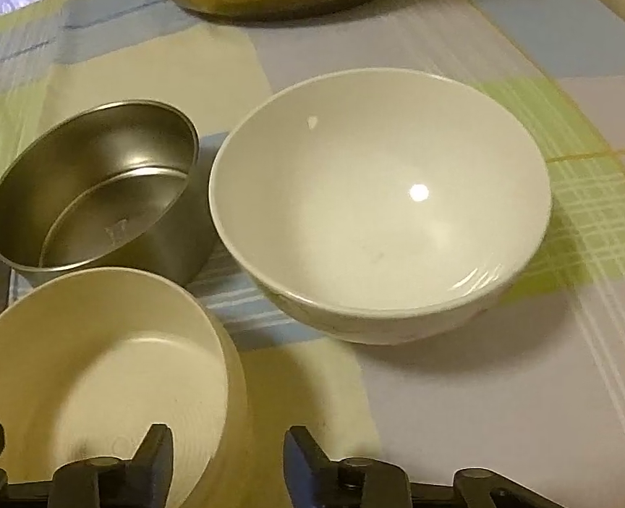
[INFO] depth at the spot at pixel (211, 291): 0.249 m
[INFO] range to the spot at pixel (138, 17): 0.441 m
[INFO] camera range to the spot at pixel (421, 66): 0.337 m
